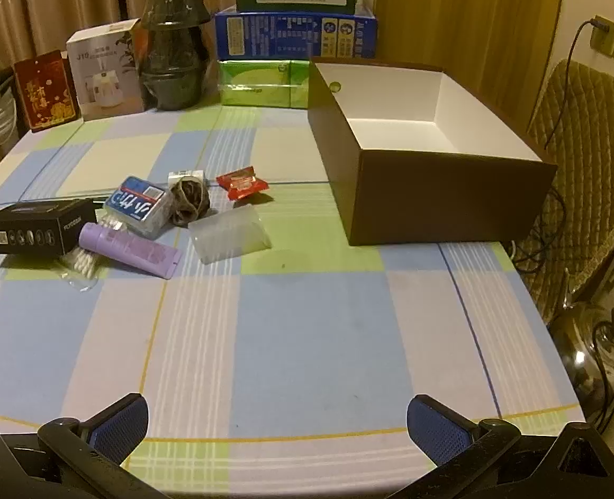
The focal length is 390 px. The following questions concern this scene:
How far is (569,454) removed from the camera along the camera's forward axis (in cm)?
6.6

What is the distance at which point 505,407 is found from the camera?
0.957 ft

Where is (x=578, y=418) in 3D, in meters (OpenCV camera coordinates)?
(0.257, 0.143, 0.279)

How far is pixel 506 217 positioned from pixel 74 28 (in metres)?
1.814

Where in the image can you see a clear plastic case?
(229, 234)

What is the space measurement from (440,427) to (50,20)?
1.933 meters

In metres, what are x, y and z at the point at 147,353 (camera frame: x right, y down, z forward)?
(-0.139, 0.088, 0.318)

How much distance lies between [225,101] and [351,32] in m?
0.270

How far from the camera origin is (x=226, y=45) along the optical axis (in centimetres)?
64.5

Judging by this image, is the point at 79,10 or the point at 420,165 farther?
the point at 79,10

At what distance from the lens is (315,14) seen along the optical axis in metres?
0.599

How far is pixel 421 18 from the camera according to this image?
79.0cm

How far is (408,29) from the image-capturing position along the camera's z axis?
806 mm

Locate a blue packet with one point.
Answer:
(136,207)

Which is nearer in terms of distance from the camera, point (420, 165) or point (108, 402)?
point (108, 402)

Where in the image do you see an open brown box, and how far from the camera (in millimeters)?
(449, 204), 412 millimeters

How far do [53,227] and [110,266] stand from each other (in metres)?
0.080

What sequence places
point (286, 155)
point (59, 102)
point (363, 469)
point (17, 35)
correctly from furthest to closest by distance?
point (17, 35), point (59, 102), point (286, 155), point (363, 469)

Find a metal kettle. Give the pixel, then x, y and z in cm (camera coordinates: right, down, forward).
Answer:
(602, 355), at (51.3, 15.7, 52.4)

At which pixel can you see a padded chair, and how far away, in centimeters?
(597, 164), 68.1 centimeters

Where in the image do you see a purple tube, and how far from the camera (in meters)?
[128, 250], 0.382 meters

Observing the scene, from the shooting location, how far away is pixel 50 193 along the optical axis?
1.673ft

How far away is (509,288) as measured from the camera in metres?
0.403
